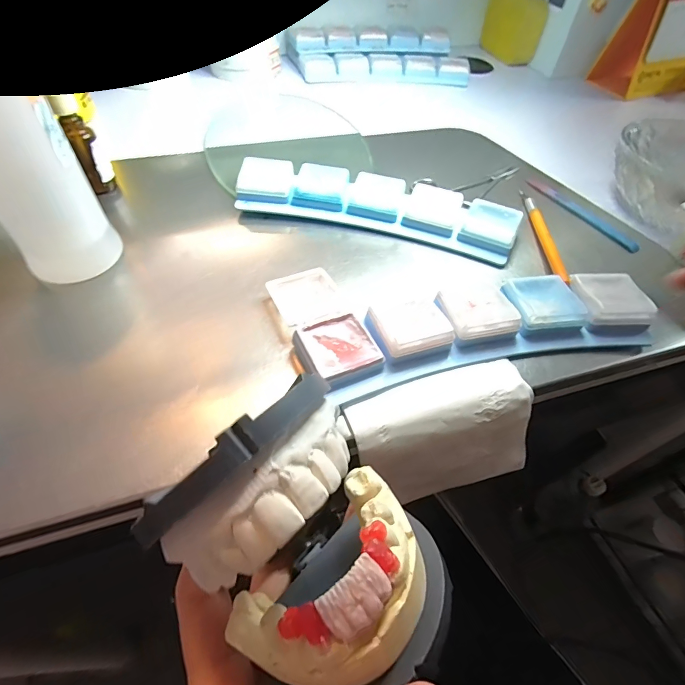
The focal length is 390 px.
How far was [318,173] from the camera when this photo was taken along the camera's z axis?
33.1 centimetres

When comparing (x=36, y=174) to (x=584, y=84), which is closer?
(x=36, y=174)

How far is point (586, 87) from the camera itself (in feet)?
1.795

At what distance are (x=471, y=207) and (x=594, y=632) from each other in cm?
92.0

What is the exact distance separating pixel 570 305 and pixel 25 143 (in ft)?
1.094

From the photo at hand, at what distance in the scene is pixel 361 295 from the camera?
26.2 centimetres

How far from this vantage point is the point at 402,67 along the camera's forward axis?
52.8cm

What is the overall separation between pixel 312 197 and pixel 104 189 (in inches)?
6.94

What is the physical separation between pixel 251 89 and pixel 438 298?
0.416m

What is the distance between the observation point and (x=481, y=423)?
0.223m

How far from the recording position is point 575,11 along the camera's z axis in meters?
0.510

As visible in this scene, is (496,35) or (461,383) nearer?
(461,383)

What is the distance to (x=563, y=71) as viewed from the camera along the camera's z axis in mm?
550

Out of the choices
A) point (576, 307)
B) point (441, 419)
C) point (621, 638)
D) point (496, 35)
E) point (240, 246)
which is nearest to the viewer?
point (441, 419)

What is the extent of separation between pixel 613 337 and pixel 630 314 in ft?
0.059

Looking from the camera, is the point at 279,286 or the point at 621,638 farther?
the point at 621,638

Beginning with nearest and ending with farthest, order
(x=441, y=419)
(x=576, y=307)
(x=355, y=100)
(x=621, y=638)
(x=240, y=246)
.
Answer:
(x=441, y=419) < (x=576, y=307) < (x=240, y=246) < (x=355, y=100) < (x=621, y=638)

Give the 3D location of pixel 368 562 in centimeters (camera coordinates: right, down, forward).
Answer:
(0.7, 6.0, 10.6)

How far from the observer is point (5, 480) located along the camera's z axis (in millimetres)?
266

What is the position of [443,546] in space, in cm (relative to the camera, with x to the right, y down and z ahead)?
(10.3, 20.7, 39.6)

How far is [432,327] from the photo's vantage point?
0.761 feet

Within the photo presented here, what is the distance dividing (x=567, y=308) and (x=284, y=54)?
54.7cm

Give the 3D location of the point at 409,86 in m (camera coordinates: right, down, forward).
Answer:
(0.091, -0.348, 0.532)
